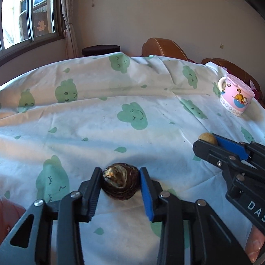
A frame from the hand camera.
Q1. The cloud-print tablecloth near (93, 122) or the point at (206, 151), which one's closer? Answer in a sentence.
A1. Weighing the point at (206, 151) against the cloud-print tablecloth near (93, 122) for camera distance, the nearer is the point at (206, 151).

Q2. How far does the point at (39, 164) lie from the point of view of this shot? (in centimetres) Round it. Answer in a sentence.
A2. The z-distance from the camera to the point at (39, 164) is 11 cm.

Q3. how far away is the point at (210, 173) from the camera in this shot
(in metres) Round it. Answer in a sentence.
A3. Measured from the camera, the point at (210, 173) is 0.13 m away.

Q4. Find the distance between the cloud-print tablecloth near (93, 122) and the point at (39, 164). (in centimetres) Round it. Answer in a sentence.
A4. The cloud-print tablecloth near (93, 122) and the point at (39, 164) sit about 9 cm from each other.

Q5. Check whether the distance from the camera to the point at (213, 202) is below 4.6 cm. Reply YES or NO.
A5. NO

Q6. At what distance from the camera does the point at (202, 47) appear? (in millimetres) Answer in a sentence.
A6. The point at (202, 47) appears at a camera distance of 1710 mm.

